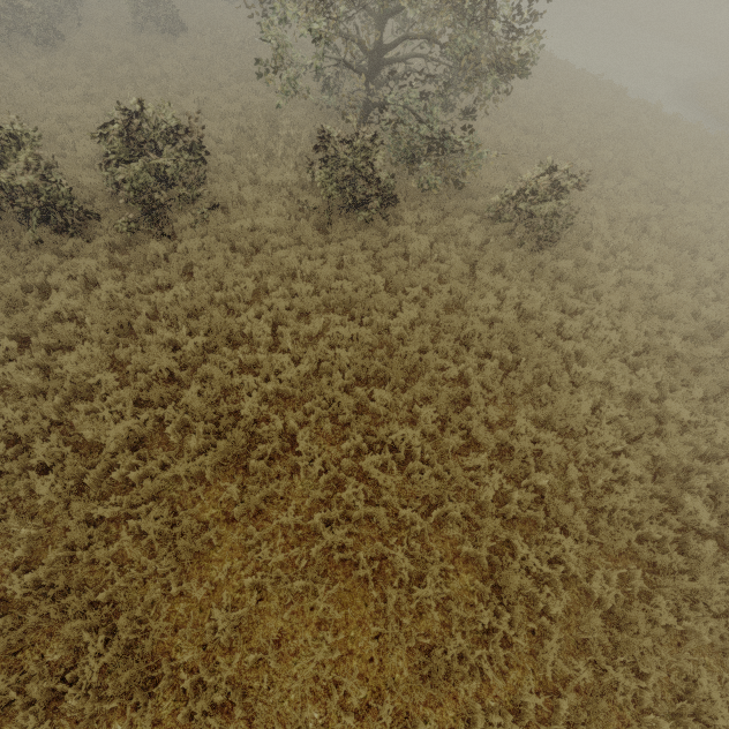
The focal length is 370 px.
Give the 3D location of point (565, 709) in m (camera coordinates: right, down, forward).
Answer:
(2.90, 4.98, 5.33)

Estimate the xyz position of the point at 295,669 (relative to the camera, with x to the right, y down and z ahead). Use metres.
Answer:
(-0.98, 4.36, 5.27)

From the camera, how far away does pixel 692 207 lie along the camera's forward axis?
14.2 m

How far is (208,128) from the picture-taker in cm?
1448

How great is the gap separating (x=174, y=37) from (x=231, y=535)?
91.6 ft

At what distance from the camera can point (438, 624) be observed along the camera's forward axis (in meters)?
5.77

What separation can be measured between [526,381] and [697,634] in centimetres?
494

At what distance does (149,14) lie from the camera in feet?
66.4

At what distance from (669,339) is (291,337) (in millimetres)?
10045

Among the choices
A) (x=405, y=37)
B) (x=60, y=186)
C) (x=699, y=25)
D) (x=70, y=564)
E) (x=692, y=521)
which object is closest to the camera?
(x=70, y=564)

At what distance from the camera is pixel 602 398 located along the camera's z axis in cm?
856

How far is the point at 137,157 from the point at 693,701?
1493cm

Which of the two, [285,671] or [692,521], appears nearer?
[285,671]

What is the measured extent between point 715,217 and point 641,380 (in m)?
11.2

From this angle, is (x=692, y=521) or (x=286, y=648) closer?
(x=286, y=648)

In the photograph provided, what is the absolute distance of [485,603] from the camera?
6.02 meters

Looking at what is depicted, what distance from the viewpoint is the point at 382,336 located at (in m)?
9.22

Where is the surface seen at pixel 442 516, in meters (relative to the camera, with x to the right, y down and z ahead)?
(1.43, 2.79, 6.79)

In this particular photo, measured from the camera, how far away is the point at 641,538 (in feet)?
22.6

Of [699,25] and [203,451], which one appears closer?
[203,451]

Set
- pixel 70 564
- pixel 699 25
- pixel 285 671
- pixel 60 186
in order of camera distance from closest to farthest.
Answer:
pixel 285 671, pixel 70 564, pixel 60 186, pixel 699 25

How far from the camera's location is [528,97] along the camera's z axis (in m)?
21.1
